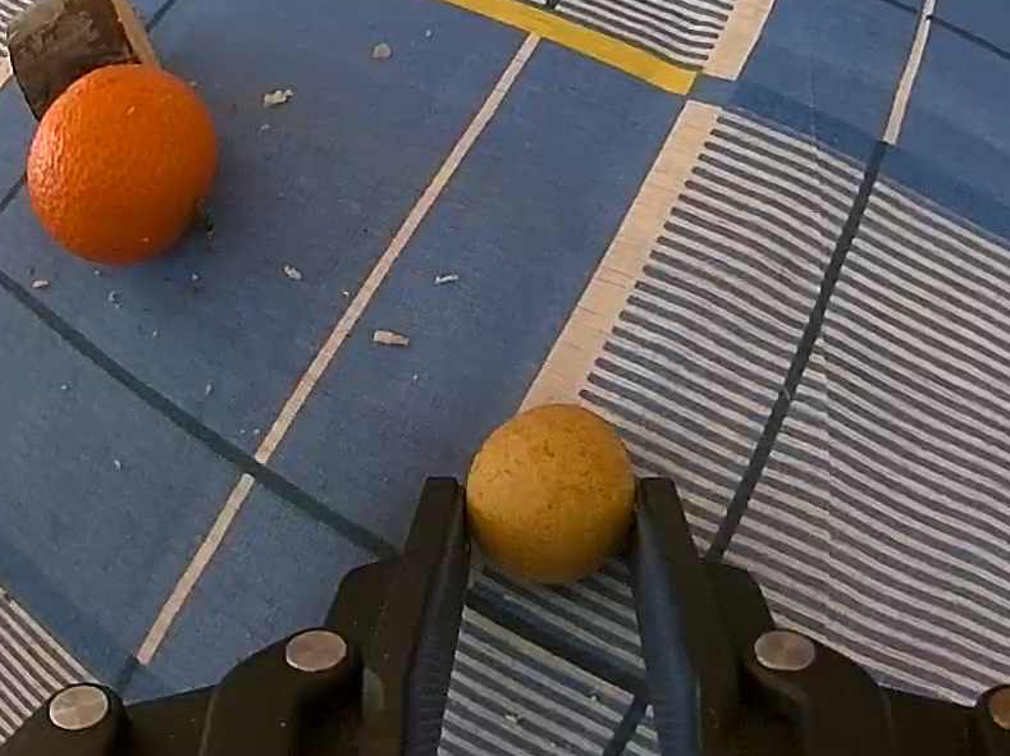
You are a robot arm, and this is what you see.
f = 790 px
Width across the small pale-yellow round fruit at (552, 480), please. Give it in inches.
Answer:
1.0 inches
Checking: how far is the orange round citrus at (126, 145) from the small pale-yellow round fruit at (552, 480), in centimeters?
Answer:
9.3 centimeters
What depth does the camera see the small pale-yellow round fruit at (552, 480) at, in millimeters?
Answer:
110 millimeters
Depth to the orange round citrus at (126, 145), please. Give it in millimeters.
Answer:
123 millimeters
